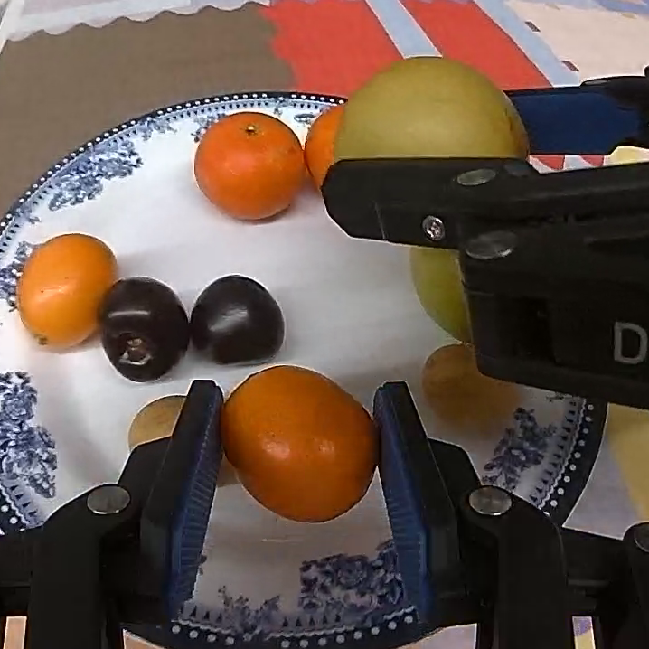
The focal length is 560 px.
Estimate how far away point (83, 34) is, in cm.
30.7
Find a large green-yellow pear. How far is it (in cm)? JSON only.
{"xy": [427, 122], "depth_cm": 11.5}
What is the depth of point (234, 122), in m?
0.197
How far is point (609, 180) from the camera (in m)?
0.072
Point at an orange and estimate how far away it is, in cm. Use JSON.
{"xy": [300, 443], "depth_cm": 10.4}
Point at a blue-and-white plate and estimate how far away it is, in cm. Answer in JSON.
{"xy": [5, 419], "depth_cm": 14.5}
